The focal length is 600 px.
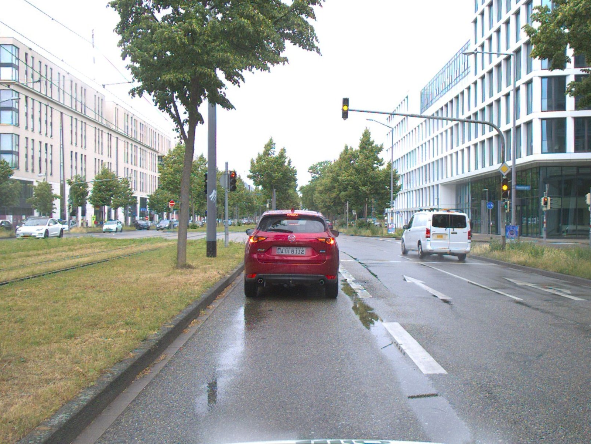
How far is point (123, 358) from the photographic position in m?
5.79

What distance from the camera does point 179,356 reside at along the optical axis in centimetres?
656

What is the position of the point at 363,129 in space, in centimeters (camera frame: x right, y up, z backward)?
(804, 1035, -7012)

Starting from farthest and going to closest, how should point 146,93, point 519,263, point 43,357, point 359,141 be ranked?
point 359,141
point 519,263
point 146,93
point 43,357

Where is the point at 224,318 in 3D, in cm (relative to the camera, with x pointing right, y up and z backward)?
(-109, -142, -926)

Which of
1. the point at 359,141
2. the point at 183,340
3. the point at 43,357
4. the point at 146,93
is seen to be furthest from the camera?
the point at 359,141

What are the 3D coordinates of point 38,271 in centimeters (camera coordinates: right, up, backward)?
(-649, -120, -1527)

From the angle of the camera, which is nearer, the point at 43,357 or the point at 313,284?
the point at 43,357

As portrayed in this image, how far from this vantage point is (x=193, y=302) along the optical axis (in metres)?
9.72

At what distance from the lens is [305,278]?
36.0ft

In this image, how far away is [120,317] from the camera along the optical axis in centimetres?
833

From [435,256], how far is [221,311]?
13.8m

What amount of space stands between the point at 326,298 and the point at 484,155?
56709 mm

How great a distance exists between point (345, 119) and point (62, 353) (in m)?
20.1

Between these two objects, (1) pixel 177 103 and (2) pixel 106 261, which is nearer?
(1) pixel 177 103

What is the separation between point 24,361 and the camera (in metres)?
5.72

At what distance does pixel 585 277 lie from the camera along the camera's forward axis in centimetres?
1556

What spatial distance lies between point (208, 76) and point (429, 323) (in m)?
7.37

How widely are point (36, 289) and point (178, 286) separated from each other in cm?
280

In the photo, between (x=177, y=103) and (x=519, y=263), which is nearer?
(x=177, y=103)

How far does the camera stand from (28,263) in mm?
17898

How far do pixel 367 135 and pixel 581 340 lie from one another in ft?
208

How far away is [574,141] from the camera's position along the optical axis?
50.4m
